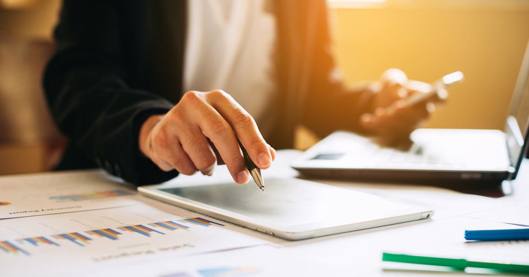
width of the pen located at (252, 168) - 0.9 cm.
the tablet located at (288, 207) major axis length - 26.6 cm.
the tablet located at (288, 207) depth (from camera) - 56.4 cm.
